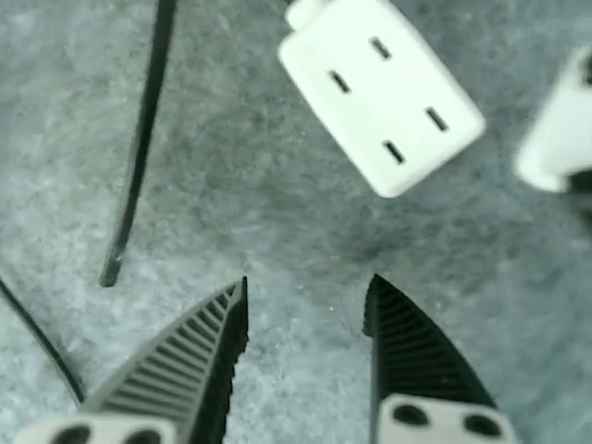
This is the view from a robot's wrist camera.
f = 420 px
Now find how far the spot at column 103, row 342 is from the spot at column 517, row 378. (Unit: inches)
5.3 in
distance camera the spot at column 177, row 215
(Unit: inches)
4.7 in
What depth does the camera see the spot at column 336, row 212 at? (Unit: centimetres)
11.8 cm
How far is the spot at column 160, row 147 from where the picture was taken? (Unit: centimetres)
11.3 cm
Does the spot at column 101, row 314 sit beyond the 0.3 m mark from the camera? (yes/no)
no
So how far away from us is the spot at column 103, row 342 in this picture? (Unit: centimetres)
13.6 cm
